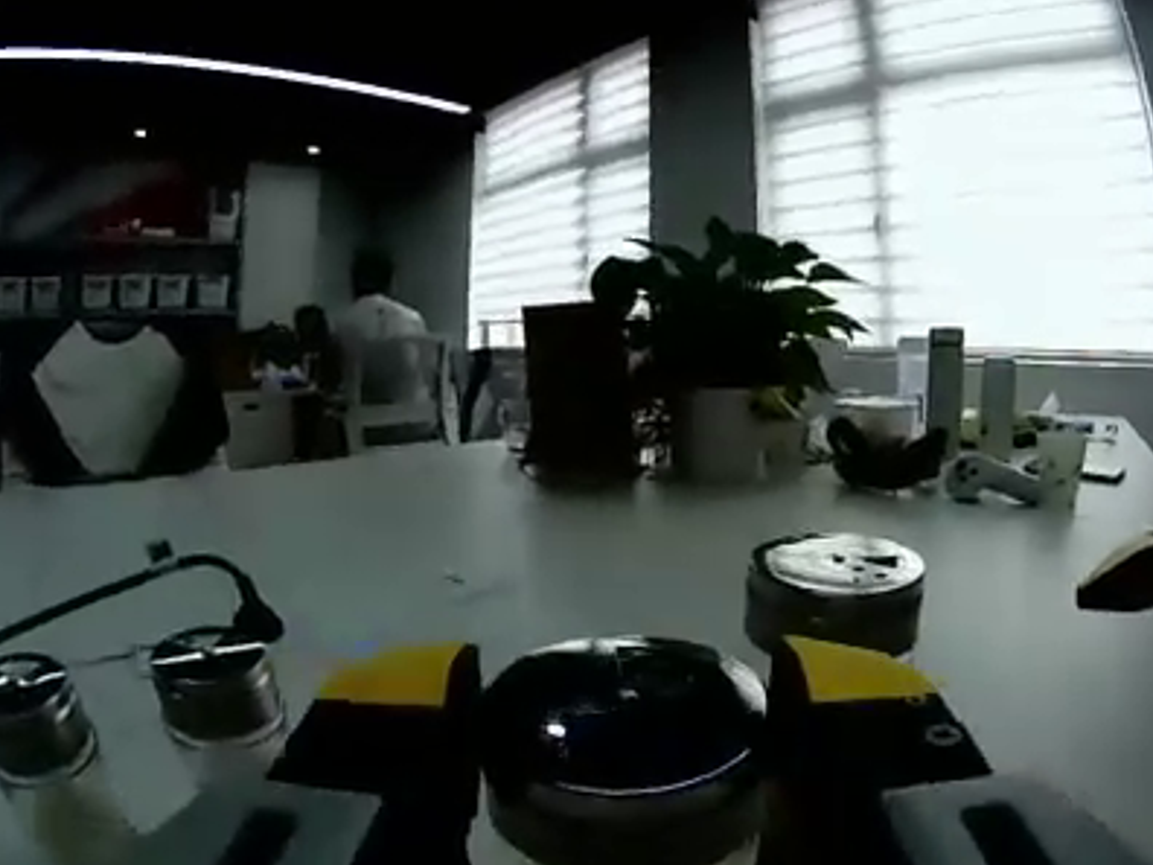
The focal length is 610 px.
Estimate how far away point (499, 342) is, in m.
4.087
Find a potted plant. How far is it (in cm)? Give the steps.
Position in the image: (723, 318)
Edge pixels: (635, 383), (834, 300)
Size in pixels = √((834 - 635)² + (383 - 300)²) = 216 px
Real size ≈ 30.2 cm
Distance = focal length · real size / size in pixels = 610 · 30.2 / 216 = 85.3 cm
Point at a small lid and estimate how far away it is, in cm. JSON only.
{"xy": [621, 741], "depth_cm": 8.5}
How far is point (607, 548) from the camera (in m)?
0.551
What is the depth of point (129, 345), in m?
0.854
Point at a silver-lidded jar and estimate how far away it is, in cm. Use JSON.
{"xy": [848, 589], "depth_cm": 14.7}
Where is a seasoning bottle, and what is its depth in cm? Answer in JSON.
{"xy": [214, 677], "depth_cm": 13.6}
